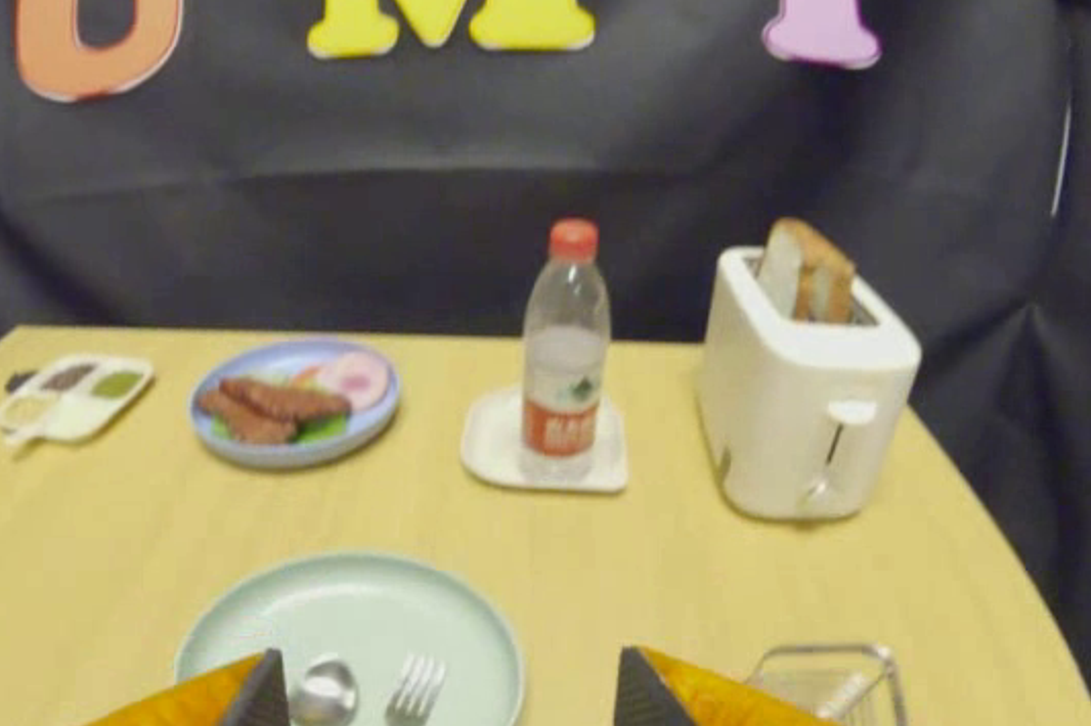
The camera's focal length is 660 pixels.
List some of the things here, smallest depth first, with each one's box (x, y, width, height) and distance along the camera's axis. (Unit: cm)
1. white toaster: [696, 247, 225, 272], 40.8 cm
2. bread slice: [763, 217, 93, 106], 43.8 cm
3. plastic water bottle: [520, 219, 92, 264], 43.9 cm
4. bread slice: [755, 221, 47, 98], 48.4 cm
5. white tray: [461, 387, 167, 106], 56.4 cm
6. blue plate: [188, 337, 213, 133], 68.8 cm

